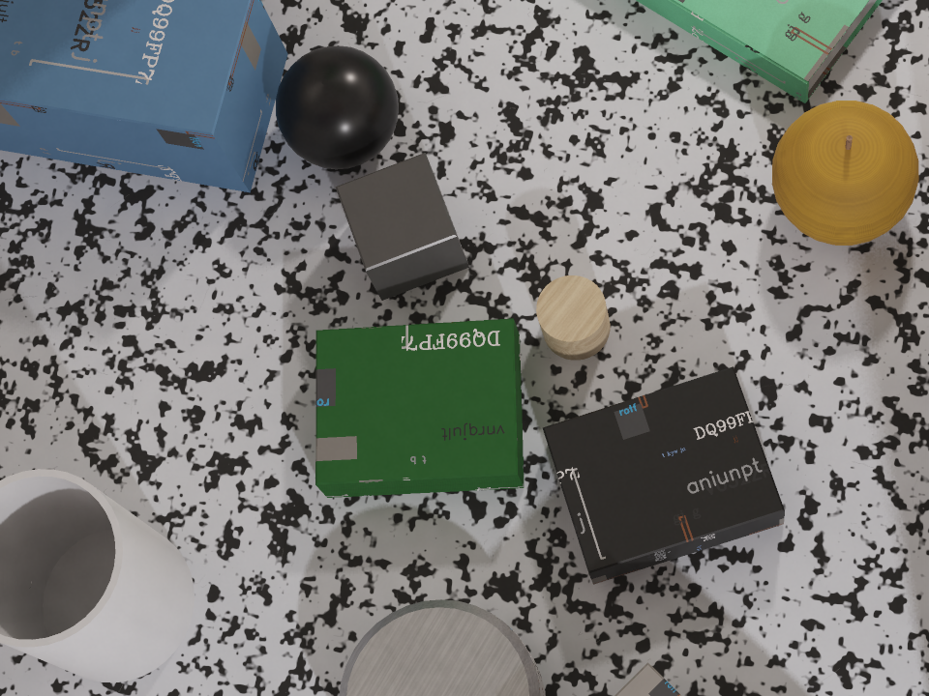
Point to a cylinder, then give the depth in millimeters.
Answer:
[573,317], 865 millimeters

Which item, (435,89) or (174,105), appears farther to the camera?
(435,89)

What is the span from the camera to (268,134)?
3.092 feet

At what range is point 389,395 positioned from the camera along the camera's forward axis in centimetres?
86.7

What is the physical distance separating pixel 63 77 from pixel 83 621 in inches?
10.13

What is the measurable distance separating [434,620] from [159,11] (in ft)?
0.99

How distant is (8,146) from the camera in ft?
3.12

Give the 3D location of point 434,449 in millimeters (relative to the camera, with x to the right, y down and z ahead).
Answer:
(-13, 44, 857)

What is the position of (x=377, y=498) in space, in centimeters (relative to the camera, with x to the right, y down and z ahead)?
(-3.9, 6.7, 88.3)

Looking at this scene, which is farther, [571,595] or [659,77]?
[659,77]

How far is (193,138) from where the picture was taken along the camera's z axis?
34.59 inches

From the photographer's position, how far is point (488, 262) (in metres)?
0.91

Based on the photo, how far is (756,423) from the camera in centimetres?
86.9

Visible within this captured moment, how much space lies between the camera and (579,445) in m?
0.85

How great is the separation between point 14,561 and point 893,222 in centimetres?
40.7

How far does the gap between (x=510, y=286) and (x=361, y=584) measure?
0.498ft

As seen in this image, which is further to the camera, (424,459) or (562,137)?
(562,137)

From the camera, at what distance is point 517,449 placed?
853mm
